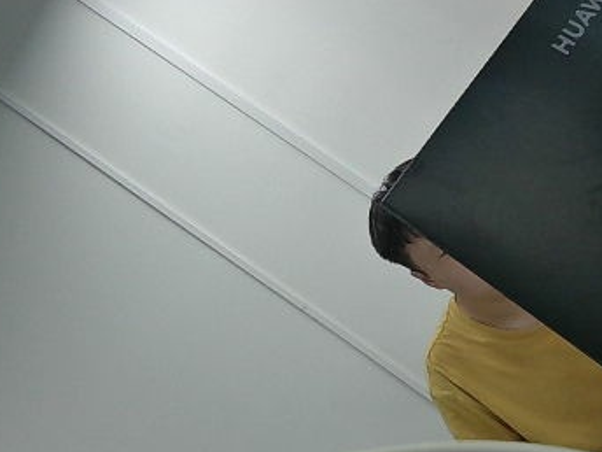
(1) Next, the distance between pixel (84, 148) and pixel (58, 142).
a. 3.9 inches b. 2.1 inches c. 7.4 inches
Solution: a.
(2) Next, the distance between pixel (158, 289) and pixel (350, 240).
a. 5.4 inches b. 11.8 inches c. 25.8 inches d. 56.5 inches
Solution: c.
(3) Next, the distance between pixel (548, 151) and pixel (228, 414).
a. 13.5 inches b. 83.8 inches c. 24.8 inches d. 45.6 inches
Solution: b.
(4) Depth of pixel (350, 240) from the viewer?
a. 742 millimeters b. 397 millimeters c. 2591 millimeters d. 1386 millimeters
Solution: c.
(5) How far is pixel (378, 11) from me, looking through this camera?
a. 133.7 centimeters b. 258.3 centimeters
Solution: b.
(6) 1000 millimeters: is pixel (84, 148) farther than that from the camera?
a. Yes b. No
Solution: a.
